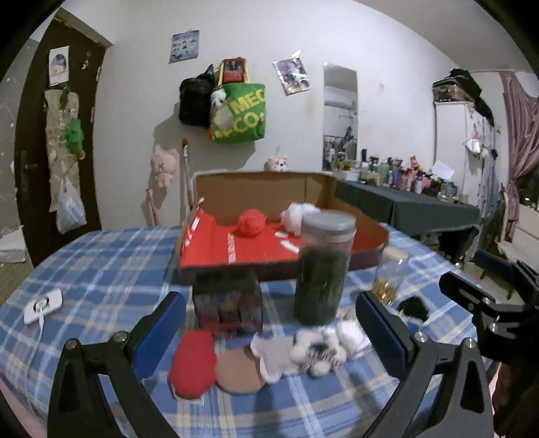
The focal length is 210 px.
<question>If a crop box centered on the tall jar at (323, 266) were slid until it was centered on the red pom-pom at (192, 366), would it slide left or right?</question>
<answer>left</answer>
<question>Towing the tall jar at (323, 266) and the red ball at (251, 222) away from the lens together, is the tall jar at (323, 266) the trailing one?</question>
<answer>yes</answer>
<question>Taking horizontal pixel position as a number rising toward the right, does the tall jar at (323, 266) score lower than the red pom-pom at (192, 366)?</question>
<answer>no</answer>
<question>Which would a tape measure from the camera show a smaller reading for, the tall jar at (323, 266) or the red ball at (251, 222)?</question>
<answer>the tall jar</answer>
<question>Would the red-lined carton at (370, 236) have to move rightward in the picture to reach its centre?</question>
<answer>no</answer>
